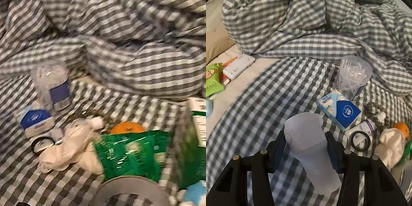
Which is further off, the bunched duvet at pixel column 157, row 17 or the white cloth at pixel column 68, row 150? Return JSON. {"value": "bunched duvet"}
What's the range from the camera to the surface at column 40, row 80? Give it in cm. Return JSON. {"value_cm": 34.6}
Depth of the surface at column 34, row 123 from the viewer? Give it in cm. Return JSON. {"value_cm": 31.9}
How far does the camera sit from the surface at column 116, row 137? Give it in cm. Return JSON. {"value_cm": 23.7}
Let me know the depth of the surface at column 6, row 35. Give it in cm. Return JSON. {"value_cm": 44.9}
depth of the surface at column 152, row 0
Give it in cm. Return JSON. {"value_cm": 32.3}
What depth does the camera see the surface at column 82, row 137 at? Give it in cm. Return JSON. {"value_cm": 24.5}
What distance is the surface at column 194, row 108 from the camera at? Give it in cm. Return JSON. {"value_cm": 21.3}
